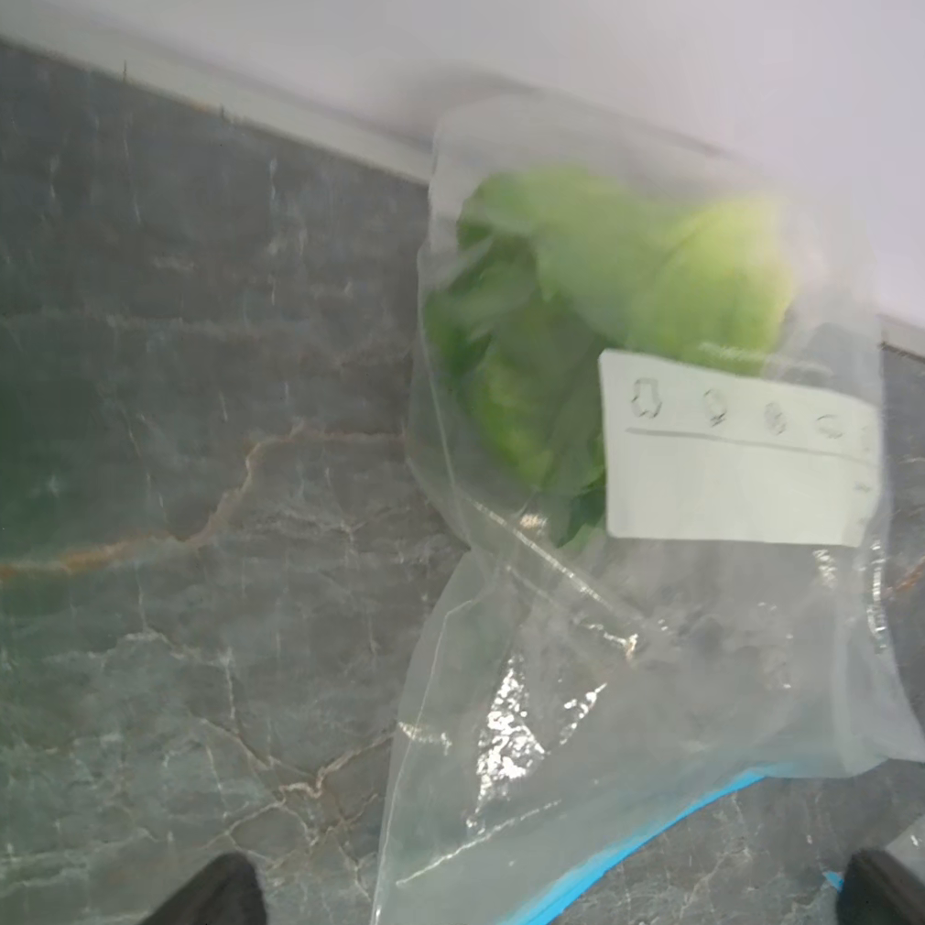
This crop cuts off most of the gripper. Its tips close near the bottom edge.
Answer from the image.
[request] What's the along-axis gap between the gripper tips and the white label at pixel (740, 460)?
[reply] 12.8 centimeters
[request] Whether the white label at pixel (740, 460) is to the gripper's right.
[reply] yes
